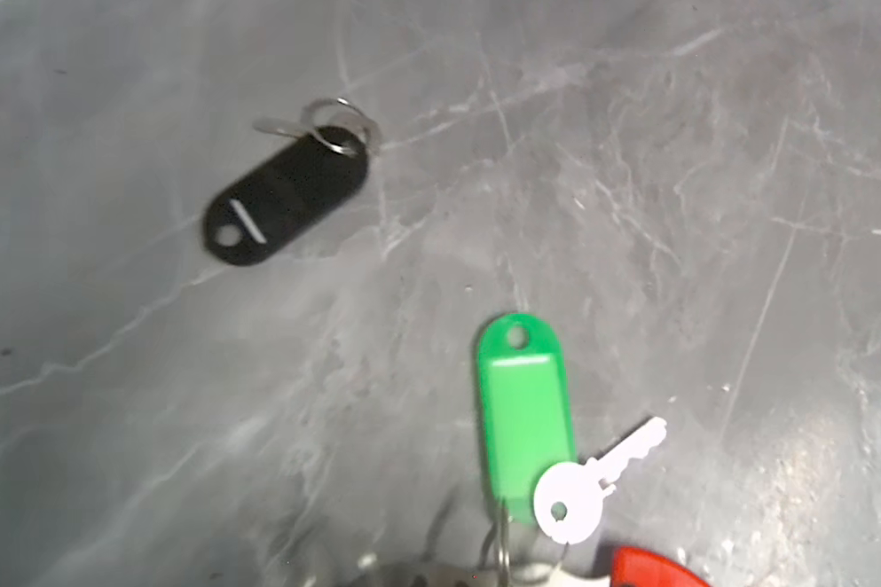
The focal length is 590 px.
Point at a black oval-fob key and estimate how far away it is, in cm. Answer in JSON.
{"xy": [286, 194], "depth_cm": 16.2}
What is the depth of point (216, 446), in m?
0.146
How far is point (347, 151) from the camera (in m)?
0.165
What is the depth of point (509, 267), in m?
0.163
